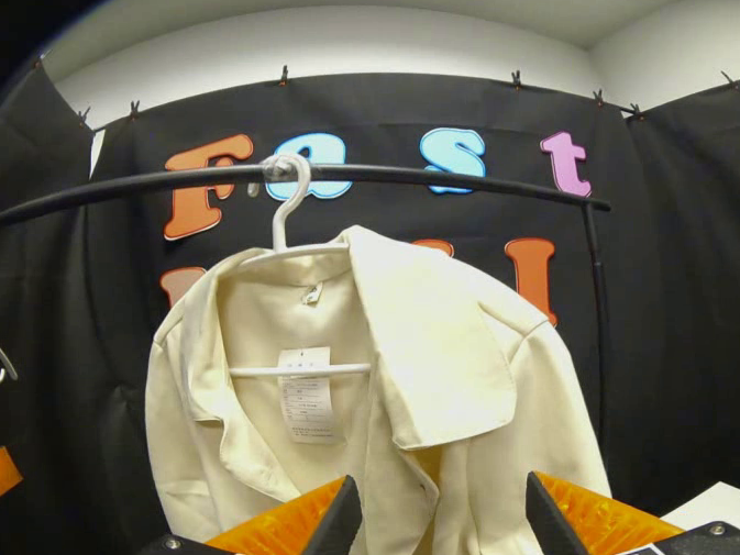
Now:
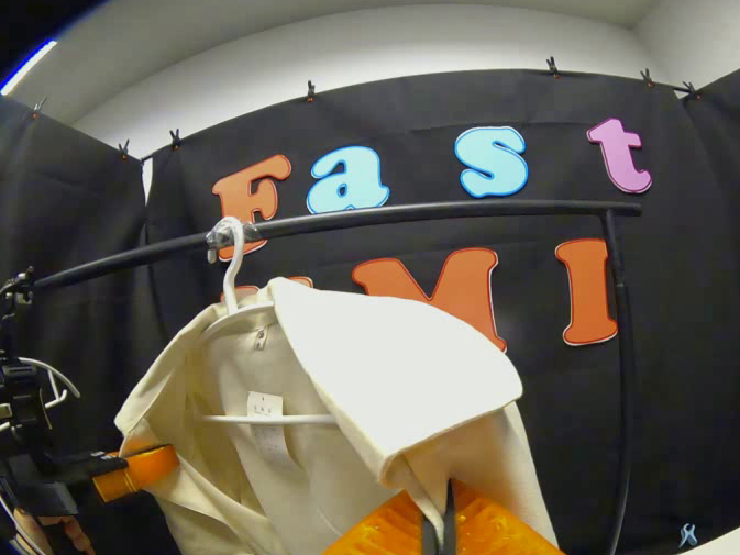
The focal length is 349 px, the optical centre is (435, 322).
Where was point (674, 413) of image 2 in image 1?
[610, 401]
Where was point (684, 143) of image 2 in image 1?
[624, 159]
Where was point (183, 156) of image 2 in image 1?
[138, 129]
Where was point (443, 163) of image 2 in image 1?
[407, 157]
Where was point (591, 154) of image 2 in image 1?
[541, 162]
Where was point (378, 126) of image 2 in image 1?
[347, 117]
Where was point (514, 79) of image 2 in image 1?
[480, 87]
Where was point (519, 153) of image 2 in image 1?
[479, 155]
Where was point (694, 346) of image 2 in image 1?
[626, 339]
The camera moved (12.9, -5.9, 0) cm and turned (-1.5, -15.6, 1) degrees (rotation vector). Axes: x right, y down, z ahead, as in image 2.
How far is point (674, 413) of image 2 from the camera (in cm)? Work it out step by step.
Match in image 1: (610, 401)
Lens distortion: too large to triangulate
Depth by eye ~ 91.6 cm
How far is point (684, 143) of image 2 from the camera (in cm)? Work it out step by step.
Match in image 1: (624, 159)
Lens distortion: too large to triangulate
Depth by eye ~ 85.2 cm
